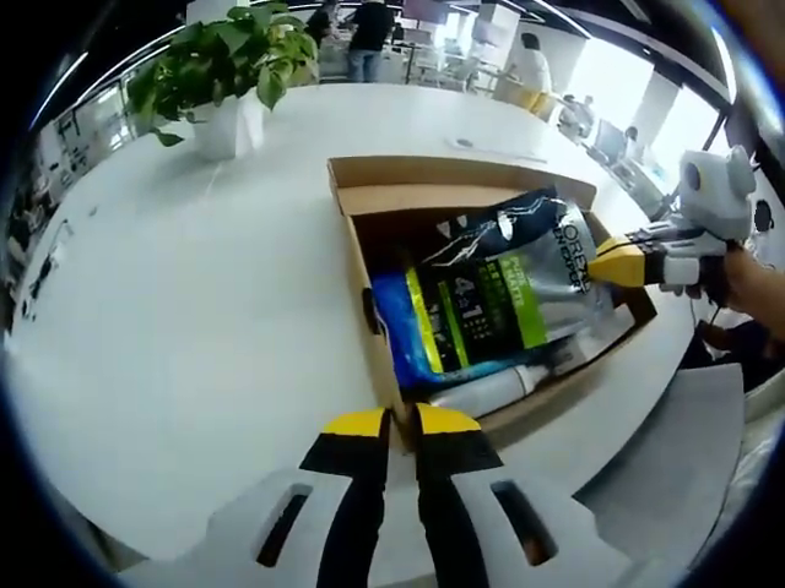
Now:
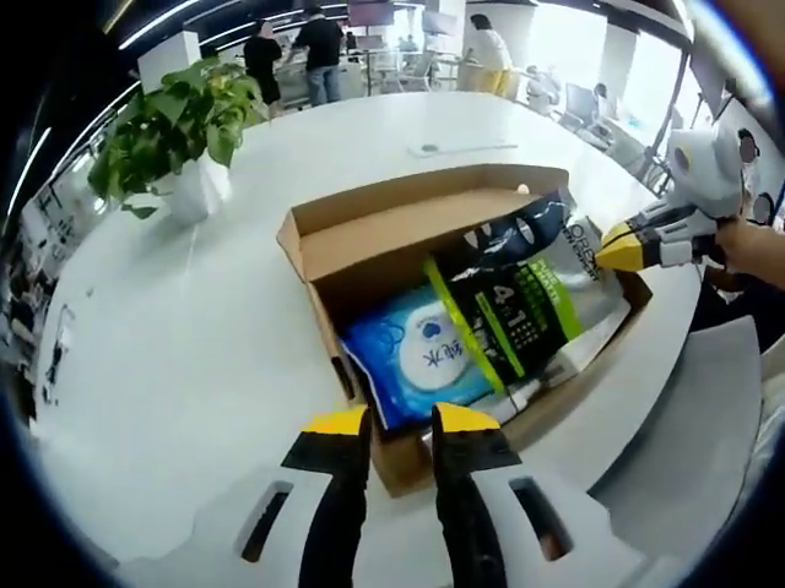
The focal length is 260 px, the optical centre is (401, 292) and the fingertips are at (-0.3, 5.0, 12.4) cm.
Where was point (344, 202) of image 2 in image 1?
[381, 166]
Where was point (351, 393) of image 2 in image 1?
[375, 330]
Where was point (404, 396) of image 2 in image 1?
[415, 357]
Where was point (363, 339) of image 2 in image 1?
[383, 293]
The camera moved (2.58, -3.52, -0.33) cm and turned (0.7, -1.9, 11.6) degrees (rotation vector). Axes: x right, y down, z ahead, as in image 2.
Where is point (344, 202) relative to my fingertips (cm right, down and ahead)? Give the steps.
Match in image 1: (381, 166)
Lens distortion: too large to triangulate
Depth by eye: about 31.1 cm
Right of the camera: about -7.3 cm
Down from the camera: about -11.4 cm
Offset = (right, down, depth) - fingertips = (-7.3, -11.4, 31.1) - (-0.3, 5.0, 12.4) = (-7.0, -16.4, 18.7) cm
Between the fingers? no
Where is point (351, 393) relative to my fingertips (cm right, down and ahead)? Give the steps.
Match in image 1: (375, 330)
Lens distortion: too large to triangulate
Depth by eye: about 14.8 cm
Right of the camera: about -3.1 cm
Down from the camera: about 6.2 cm
Offset = (right, down, depth) - fingertips = (-3.1, 6.2, 14.8) - (-0.3, 5.0, 12.4) = (-2.8, 1.2, 2.4) cm
Between the fingers? no
